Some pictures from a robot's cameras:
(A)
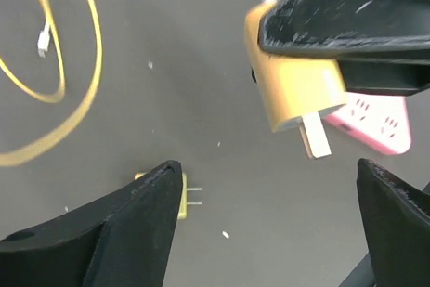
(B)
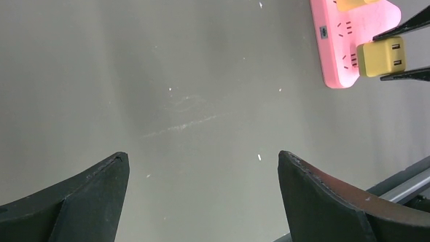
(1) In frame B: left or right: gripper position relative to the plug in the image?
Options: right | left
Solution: left
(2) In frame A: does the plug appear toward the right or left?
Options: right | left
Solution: right
